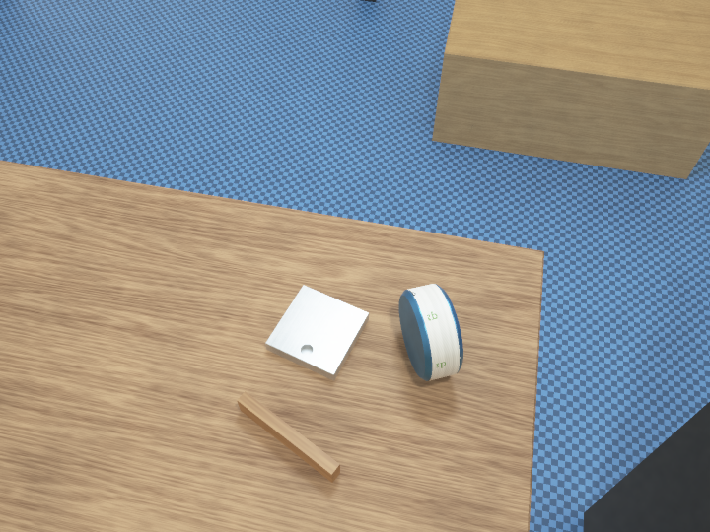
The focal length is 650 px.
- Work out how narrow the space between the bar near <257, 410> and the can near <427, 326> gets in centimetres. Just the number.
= 11
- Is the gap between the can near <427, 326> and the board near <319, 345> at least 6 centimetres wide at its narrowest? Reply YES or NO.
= NO
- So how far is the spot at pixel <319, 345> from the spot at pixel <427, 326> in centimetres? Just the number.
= 12
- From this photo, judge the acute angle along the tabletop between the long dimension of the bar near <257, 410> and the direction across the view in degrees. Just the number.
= 38
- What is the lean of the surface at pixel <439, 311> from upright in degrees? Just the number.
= 84
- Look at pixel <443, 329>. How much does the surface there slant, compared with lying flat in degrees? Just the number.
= 28
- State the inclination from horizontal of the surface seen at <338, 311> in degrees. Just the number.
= 0
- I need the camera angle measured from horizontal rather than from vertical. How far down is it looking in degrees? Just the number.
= 55
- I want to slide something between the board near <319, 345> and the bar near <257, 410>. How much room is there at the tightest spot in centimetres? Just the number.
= 5
